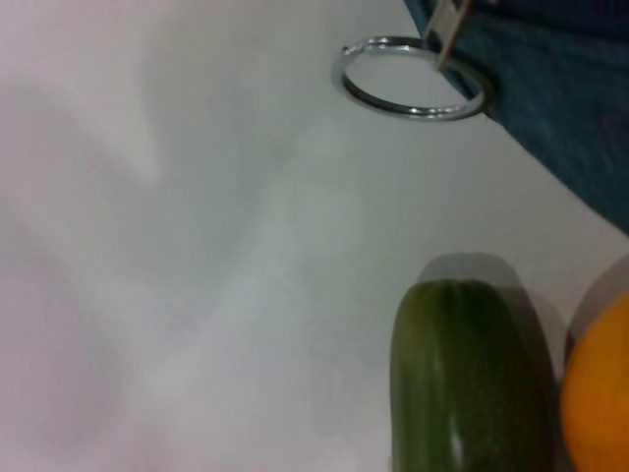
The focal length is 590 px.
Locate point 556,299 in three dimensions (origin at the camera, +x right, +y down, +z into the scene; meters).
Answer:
(0.079, 0.021, 0.201)

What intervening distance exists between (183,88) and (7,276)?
0.379ft

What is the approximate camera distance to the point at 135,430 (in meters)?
0.25

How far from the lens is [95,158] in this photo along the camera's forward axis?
25.1 cm

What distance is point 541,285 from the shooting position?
0.20 m

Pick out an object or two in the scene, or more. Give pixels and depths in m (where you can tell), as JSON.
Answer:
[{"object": "pear", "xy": [601, 393]}, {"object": "table", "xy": [413, 76], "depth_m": 0.215}]

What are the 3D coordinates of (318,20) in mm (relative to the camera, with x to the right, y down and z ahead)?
(-1, -81, 223)

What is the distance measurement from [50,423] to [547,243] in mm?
215

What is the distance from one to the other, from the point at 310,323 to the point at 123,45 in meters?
0.14

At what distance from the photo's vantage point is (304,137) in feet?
0.74

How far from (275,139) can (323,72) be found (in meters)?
0.03

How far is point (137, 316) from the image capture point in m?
0.25

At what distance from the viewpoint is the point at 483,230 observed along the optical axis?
0.683ft

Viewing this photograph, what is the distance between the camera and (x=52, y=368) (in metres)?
0.26

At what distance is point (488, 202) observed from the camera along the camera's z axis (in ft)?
0.68
